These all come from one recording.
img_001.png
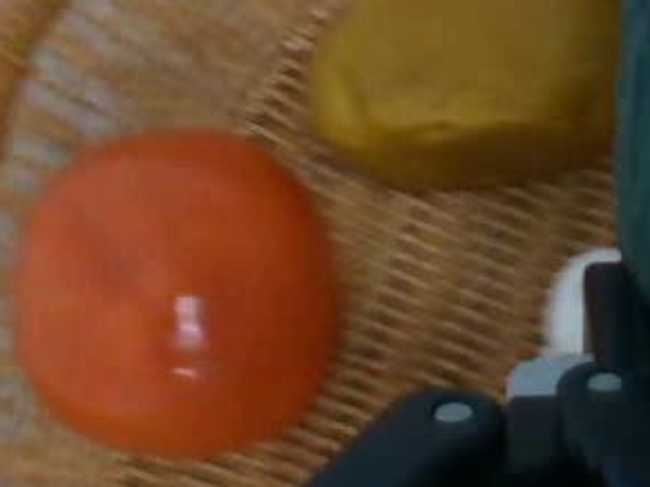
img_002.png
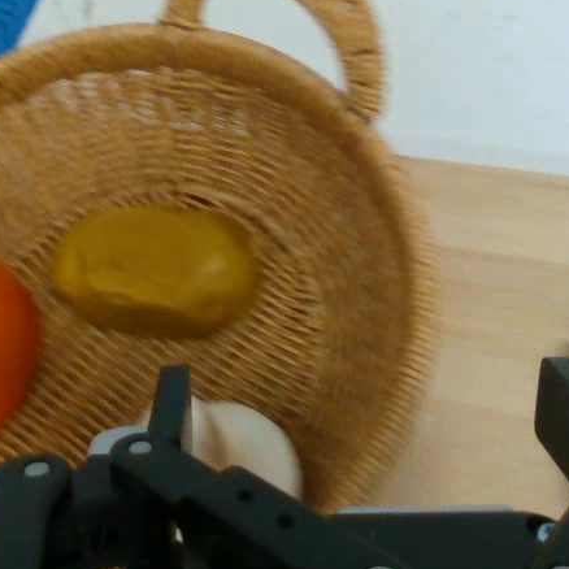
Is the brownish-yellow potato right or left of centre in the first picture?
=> right
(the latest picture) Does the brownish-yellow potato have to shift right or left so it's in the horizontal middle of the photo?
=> right
